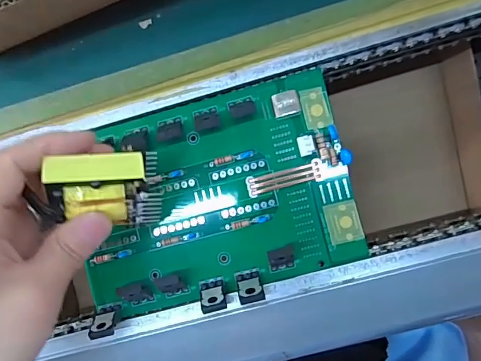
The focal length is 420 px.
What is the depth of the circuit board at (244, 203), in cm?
26.2
